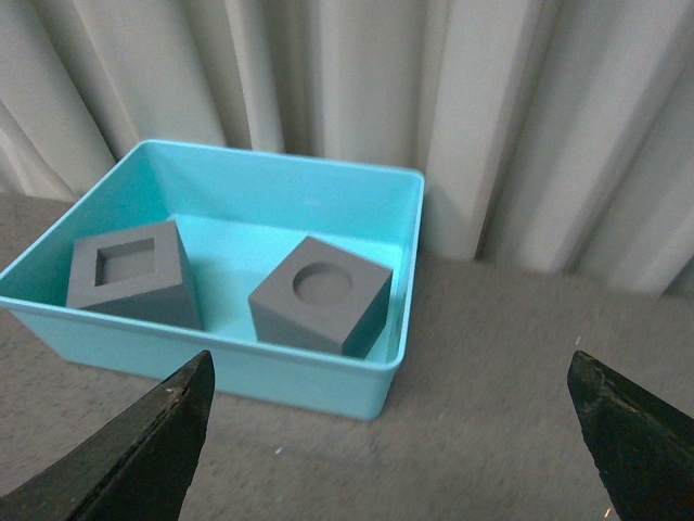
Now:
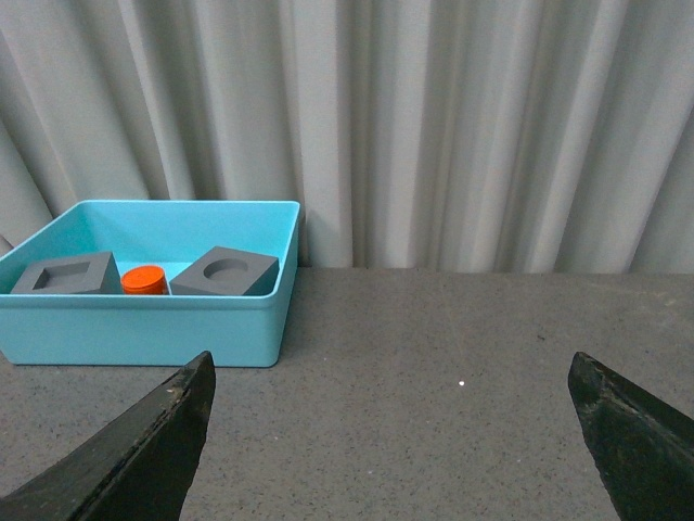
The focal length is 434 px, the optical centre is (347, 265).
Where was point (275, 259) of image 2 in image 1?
[389, 274]
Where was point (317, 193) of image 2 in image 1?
[450, 166]
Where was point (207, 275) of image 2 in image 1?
[297, 285]
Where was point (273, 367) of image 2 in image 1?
[375, 421]
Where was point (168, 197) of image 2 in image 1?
[249, 139]
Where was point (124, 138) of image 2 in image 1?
[196, 63]
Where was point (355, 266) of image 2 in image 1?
[478, 260]
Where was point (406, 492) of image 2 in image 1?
out of view
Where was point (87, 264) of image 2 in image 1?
[149, 241]
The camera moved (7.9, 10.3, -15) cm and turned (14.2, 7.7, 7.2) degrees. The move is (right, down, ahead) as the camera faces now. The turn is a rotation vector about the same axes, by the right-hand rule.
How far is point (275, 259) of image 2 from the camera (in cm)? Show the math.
Match in image 1: (389, 274)
Lens distortion: small
With the camera's turn undone = (389, 274) rotated by (-14.2, -7.7, -7.2) degrees = (339, 382)
Disparity in y = 382 - 259 = 123 px
Pixels from centre = 382 - 265 = 117 px
Depth = (focal length · move down - pixels from centre · move ahead) / disparity = (434 · 10.3 - 117 · (-15)) / 123 = (4470.2 - (-1755)) / 123 = 6225.2 / 123 = 50.6 cm
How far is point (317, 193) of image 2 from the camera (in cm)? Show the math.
Match in image 1: (450, 166)
Lens distortion: small
With the camera's turn undone = (450, 166) rotated by (-14.2, -7.7, -7.2) degrees = (382, 268)
Disparity in y = 268 - 193 = 75 px
Pixels from centre = 268 - 265 = 3 px
Depth = (focal length · move down - pixels from centre · move ahead) / disparity = (434 · 10.3 - 3 · (-15)) / 75 = (4470.2 - (-45)) / 75 = 4515.2 / 75 = 60.2 cm
